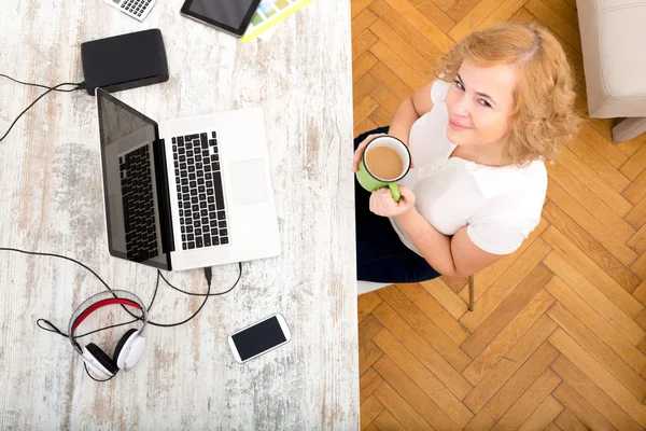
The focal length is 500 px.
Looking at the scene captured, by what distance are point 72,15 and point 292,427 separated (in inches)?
45.6

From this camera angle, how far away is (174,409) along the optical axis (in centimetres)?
113

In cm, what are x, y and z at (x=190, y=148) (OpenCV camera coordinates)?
(-33, -16, 122)

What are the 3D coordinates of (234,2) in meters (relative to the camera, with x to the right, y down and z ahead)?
(-0.23, -0.55, 1.29)

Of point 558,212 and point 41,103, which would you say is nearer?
point 41,103

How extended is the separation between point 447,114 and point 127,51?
0.81 m

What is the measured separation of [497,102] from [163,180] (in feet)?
2.55

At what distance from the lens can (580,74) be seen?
2188 millimetres

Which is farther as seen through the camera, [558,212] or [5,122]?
[558,212]

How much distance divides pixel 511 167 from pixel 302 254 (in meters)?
0.52

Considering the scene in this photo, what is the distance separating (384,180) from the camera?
3.39 feet

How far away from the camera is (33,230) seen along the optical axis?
1.21 m

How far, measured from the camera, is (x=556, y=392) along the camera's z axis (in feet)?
6.26

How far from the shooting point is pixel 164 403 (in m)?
1.13

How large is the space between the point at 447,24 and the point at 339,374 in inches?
66.4

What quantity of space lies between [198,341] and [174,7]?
85 centimetres

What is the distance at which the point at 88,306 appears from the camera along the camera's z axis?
1173 mm

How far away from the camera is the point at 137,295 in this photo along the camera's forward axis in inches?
46.8

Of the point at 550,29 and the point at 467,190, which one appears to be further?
the point at 550,29

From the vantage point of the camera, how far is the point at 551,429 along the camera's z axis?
1.88 meters

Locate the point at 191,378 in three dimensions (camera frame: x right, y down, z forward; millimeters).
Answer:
(-301, 372, 1143)
